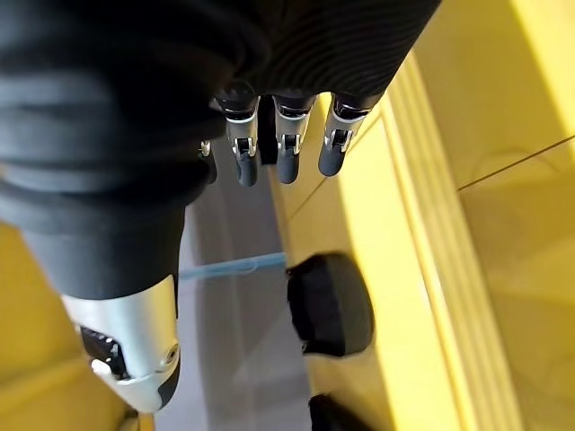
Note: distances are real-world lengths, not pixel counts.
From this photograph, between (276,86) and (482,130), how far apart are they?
0.614 feet

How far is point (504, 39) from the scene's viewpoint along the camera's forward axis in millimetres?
179

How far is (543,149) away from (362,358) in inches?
10.57

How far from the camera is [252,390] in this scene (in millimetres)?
646

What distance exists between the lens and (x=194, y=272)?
2.238ft

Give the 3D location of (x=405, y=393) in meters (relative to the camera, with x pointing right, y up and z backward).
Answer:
(0.122, -0.153, -0.264)

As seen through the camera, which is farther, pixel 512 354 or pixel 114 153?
pixel 512 354

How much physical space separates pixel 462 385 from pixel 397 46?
221mm

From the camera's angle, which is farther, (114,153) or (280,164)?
(280,164)

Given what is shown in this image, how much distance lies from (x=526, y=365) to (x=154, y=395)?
24.3 cm

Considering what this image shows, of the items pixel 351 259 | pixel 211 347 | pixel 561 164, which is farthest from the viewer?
pixel 211 347

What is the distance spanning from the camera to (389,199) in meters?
0.238

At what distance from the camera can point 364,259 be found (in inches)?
11.71

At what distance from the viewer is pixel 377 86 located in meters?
0.097

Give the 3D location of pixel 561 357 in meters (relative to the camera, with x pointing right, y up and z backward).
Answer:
(0.182, -0.081, -0.176)

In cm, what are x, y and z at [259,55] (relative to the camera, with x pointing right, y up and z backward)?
(-0.3, 3.7, -6.1)

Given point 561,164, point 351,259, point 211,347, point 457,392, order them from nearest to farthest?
1. point 561,164
2. point 457,392
3. point 351,259
4. point 211,347

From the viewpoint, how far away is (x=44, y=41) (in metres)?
0.037

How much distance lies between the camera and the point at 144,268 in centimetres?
6.1

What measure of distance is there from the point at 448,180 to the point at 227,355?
601mm

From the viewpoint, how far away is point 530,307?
18.9cm

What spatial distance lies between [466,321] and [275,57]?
21.3 cm

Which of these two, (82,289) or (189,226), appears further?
(189,226)
